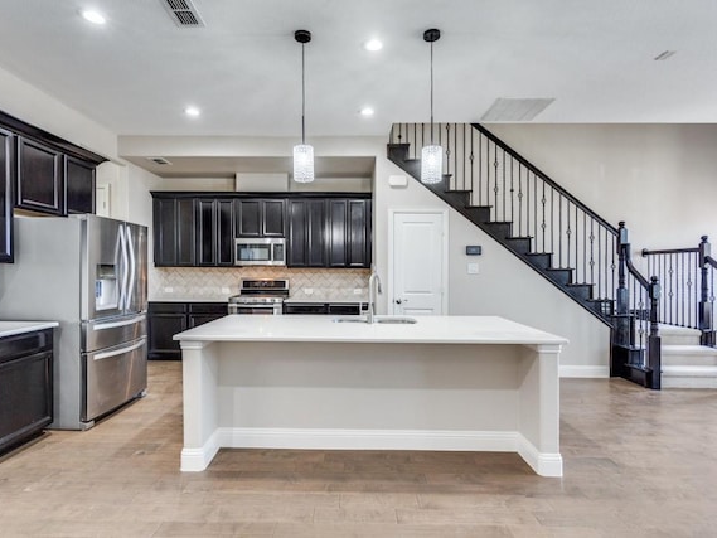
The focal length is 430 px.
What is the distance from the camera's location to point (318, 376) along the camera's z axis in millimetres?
3060

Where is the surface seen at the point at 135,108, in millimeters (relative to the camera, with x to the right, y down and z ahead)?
(-2301, -1650, 4382)

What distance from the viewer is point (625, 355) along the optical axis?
16.7 ft

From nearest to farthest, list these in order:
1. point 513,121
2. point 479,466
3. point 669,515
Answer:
1. point 669,515
2. point 479,466
3. point 513,121

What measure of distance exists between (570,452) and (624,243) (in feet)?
10.5

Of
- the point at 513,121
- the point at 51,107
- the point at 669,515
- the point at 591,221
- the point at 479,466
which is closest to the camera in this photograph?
the point at 669,515

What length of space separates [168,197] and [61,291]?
9.67 ft

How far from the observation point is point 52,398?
3374 mm

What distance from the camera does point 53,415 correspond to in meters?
3.40

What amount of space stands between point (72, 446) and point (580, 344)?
5245mm

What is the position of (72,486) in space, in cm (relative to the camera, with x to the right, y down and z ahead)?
(-170, 130, 253)

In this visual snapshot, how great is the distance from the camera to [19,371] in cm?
302

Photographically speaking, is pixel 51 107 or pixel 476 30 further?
pixel 51 107

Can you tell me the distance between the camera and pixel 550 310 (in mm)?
5248

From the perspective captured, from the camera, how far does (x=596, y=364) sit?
17.1 ft

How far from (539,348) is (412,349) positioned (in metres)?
0.83

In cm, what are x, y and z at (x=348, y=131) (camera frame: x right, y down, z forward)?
(-12, -164, 511)

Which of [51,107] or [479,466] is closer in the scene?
[479,466]

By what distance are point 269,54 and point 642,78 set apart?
3186 millimetres

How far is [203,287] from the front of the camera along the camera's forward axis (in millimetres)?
6452

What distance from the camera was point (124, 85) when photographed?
12.5 feet

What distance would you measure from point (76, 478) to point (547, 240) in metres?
5.71
